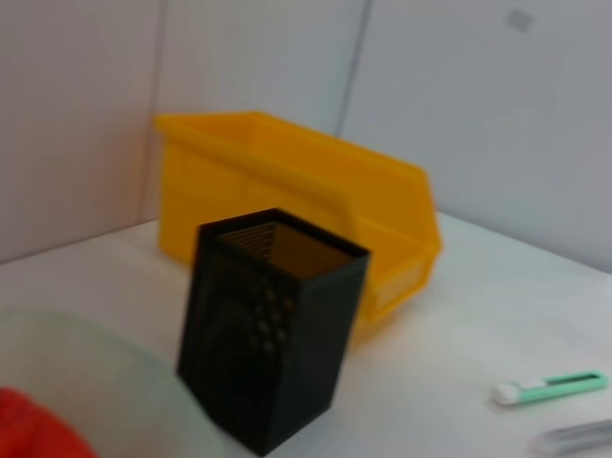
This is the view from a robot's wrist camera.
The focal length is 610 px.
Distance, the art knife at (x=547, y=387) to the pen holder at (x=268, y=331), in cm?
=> 24.7 cm
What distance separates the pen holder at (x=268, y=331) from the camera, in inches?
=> 12.2 in from the camera.
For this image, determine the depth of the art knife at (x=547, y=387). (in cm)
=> Roughly 45.1 cm.
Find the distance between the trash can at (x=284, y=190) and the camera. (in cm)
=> Somewhere near 43.9 cm.
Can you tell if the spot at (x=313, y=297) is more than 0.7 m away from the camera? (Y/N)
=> N.
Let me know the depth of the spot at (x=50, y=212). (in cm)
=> Its depth is about 47.8 cm.
